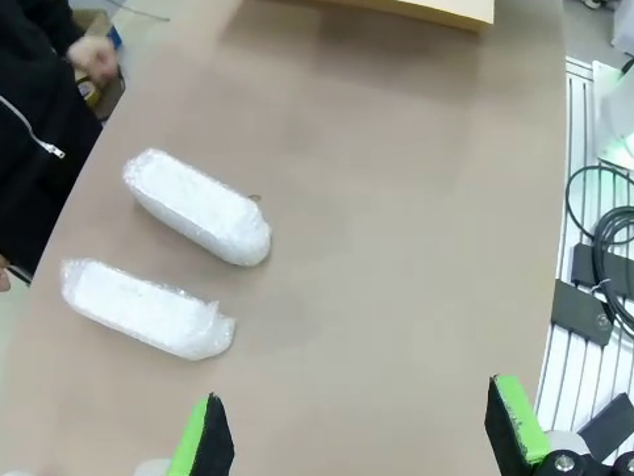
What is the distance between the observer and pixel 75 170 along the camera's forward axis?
0.711 meters

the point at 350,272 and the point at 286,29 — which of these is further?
the point at 286,29

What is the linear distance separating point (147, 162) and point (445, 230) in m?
0.332

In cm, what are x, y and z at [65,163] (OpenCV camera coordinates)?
(-39.8, -12.1, 67.8)

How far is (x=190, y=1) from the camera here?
26.73 inches

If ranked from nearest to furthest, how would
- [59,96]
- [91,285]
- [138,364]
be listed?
[91,285] < [138,364] < [59,96]

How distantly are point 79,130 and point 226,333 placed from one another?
0.465 meters

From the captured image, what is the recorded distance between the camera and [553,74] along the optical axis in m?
0.601

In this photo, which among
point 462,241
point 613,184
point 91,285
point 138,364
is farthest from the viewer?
point 613,184

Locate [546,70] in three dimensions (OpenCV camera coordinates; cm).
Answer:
(32.8, -24.6, 60.3)

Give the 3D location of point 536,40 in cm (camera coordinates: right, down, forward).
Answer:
(32.7, -30.3, 62.6)

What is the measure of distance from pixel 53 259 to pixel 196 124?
24.9 cm

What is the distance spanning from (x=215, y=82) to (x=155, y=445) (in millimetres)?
457

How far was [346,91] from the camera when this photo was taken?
594 millimetres

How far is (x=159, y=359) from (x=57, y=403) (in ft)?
0.460

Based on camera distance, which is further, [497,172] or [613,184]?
[613,184]

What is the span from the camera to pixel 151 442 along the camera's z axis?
44.6cm

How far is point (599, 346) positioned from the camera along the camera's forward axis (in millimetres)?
599

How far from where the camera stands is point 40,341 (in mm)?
490

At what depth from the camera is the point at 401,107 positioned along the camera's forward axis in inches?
22.93

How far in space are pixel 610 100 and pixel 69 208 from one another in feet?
2.859

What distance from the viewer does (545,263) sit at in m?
0.500

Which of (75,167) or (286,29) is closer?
(286,29)
